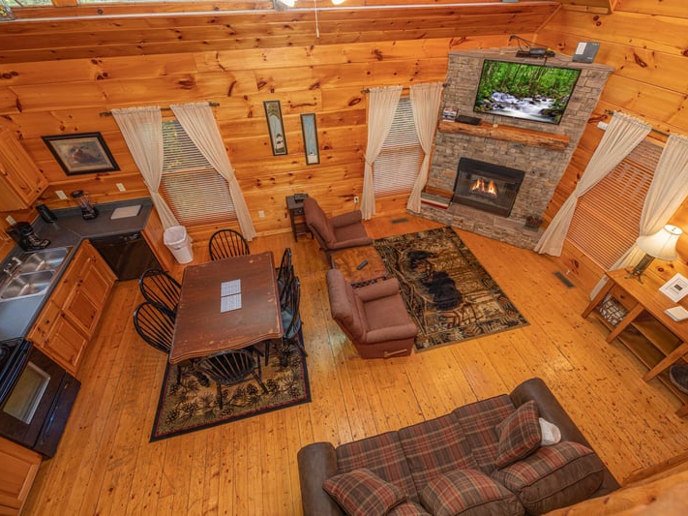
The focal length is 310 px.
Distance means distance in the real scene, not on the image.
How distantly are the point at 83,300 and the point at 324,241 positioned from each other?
3.04 m

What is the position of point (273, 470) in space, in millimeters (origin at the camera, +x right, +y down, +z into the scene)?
(-642, 1970, 2910)

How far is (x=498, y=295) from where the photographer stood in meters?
4.26

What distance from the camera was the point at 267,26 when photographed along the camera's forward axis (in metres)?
3.54

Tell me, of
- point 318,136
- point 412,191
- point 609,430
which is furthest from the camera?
point 412,191

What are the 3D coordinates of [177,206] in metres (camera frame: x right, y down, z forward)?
(-2.63, -0.82, 5.09)

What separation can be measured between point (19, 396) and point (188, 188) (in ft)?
10.2

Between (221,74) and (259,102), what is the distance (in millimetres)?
542

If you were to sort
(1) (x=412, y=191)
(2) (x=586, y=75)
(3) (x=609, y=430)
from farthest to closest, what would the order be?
(1) (x=412, y=191) → (2) (x=586, y=75) → (3) (x=609, y=430)

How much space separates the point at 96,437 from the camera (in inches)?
127

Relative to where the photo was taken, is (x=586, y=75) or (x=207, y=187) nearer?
(x=586, y=75)

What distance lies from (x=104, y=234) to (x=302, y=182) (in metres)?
2.81

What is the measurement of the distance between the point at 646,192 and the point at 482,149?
212 cm

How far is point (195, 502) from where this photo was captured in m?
2.77

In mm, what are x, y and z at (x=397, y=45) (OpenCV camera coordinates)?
(747, -2928, 4222)

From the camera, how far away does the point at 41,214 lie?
14.4 feet

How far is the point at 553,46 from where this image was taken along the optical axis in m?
4.17

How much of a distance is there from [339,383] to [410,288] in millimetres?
1713

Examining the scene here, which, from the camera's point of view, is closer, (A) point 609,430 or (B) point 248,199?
(A) point 609,430

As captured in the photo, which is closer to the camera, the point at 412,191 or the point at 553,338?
the point at 553,338

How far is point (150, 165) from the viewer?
450 centimetres

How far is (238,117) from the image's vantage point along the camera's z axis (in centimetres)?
441

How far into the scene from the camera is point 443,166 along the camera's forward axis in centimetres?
522
